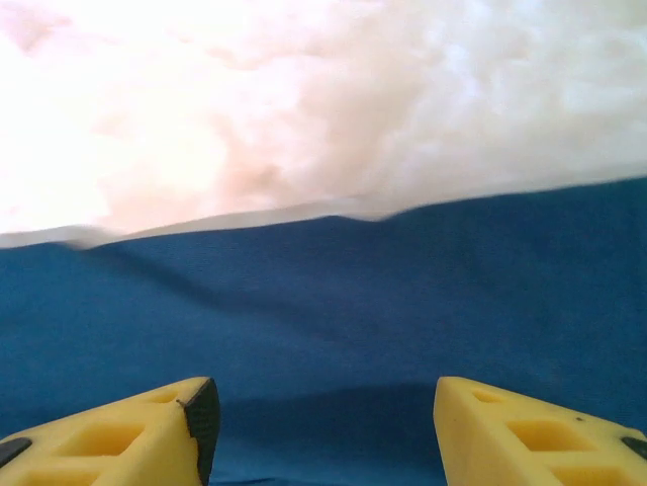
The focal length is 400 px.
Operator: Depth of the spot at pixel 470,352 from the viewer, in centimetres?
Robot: 14.6 cm
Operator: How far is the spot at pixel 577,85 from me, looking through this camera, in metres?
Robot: 0.140 m
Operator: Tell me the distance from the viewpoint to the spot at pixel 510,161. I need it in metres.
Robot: 0.145 m
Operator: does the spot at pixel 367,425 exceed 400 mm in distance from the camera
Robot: no
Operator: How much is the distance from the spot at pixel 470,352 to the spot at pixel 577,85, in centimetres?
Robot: 10.3 cm
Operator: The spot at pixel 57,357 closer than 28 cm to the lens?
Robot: yes
